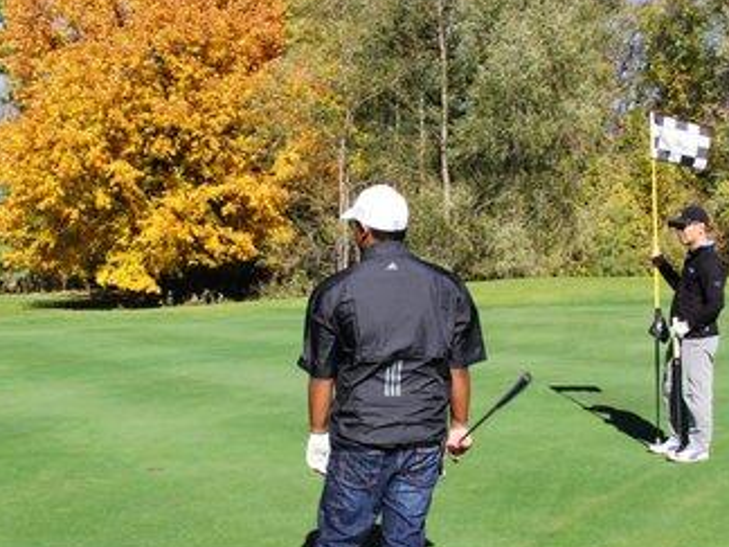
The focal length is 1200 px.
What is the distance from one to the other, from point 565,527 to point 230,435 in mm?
4799

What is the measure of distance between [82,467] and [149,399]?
4.11 meters

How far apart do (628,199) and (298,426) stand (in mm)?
38794

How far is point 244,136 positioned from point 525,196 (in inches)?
473

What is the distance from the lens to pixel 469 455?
1140 centimetres

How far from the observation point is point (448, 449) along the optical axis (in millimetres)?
6394

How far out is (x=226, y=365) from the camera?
1883 cm

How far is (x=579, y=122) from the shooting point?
47.3 metres

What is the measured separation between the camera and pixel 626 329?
23552mm

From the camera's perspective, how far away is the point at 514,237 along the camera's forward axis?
153 ft

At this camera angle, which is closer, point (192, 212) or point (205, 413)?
point (205, 413)

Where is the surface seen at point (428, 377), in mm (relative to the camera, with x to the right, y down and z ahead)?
(316, 514, 5982)

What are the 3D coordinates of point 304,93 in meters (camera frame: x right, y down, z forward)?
(-2.17, -6.47, 43.67)

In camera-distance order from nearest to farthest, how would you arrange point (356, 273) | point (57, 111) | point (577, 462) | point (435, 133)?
point (356, 273), point (577, 462), point (57, 111), point (435, 133)

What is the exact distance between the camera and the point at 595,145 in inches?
2014

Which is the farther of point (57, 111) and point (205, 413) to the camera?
point (57, 111)

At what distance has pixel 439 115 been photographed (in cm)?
4967

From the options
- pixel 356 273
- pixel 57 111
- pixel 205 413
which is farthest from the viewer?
pixel 57 111

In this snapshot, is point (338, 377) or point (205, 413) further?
point (205, 413)

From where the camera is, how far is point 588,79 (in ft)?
157

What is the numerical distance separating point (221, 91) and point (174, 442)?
3152 cm

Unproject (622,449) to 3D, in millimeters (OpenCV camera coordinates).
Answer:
(2486, 1706, 11826)

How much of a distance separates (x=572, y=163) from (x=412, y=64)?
750 centimetres
